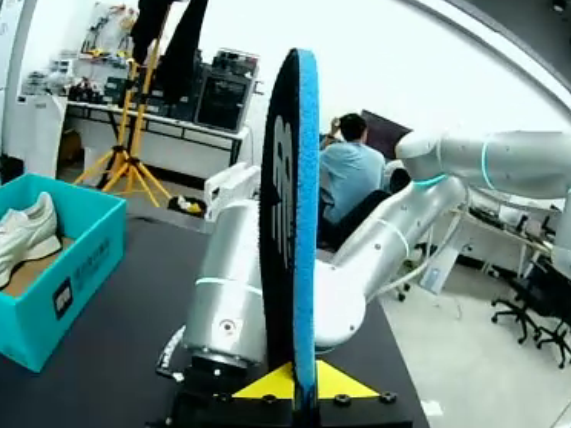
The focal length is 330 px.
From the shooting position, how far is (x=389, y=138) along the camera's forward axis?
2908 millimetres

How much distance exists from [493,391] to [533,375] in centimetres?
70.1

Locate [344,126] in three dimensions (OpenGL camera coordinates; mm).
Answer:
(402, 611, -2173)

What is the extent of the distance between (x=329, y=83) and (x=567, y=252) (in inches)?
111.71

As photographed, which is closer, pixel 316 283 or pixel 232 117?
pixel 316 283

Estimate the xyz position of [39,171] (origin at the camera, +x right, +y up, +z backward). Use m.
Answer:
(-2.219, 0.432, -2.286)

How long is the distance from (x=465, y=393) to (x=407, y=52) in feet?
9.553

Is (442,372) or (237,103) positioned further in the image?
(237,103)

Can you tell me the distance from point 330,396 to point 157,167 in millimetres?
3320

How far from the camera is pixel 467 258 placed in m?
3.560

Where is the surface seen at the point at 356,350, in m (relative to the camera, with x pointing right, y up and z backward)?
(0.148, -0.285, -0.625)

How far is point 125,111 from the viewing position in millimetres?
2327

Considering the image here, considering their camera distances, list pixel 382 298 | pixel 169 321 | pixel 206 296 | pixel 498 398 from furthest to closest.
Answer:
pixel 382 298 → pixel 498 398 → pixel 169 321 → pixel 206 296

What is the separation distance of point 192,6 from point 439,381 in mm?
2909

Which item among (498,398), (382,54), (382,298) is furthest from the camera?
(382,54)

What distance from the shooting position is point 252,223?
0.378 metres

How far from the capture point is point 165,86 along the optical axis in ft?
7.183

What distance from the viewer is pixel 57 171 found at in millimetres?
2605

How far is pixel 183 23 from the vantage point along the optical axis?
187.8 cm

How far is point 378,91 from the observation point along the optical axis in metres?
2.827

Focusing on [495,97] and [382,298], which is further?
[495,97]

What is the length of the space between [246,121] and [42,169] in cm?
194.8

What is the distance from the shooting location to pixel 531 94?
2784 mm
